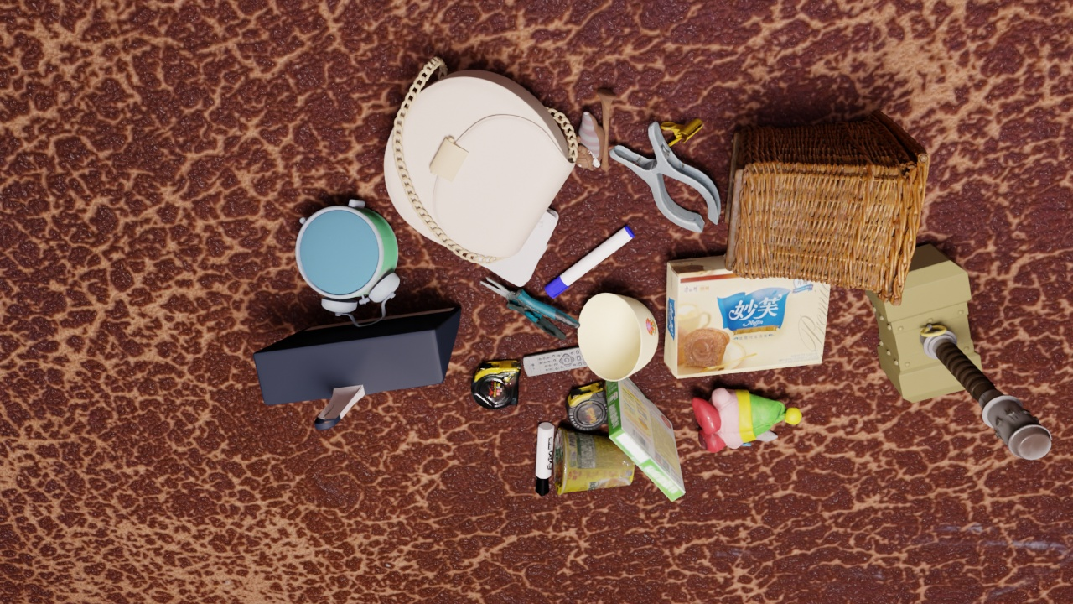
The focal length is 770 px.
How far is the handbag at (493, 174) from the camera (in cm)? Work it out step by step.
Edge pixels: (398, 109), (552, 202)
True span across the line of sight ≈ 22.3 cm
Span in the image = √((552 − 398)² + (202 − 109)²) = 180 px
Distance = focal length × true span ÷ span in the image = 770 × 22.3 ÷ 180 = 95.4 cm
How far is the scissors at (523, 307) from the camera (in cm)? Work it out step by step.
Edge pixels: (486, 277), (575, 327)
True span across the line of sight ≈ 14.2 cm
Span in the image = √((575 − 486)² + (327 − 277)²) = 102 px
Distance = focal length × true span ÷ span in the image = 770 × 14.2 ÷ 102 = 107.2 cm
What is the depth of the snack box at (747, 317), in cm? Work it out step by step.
Edge pixels: (666, 316), (827, 316)
True span across the line of sight ≈ 21.5 cm
Span in the image = 827 − 666 = 161 px
Distance = focal length × true span ÷ span in the image = 770 × 21.5 ÷ 161 = 102.8 cm
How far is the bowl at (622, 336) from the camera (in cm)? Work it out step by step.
Edge pixels: (613, 293), (613, 381)
True span across the line of sight ≈ 11.9 cm
Span in the image = 381 − 293 = 88 px
Distance = focal length × true span ÷ span in the image = 770 × 11.9 ÷ 88 = 104.1 cm
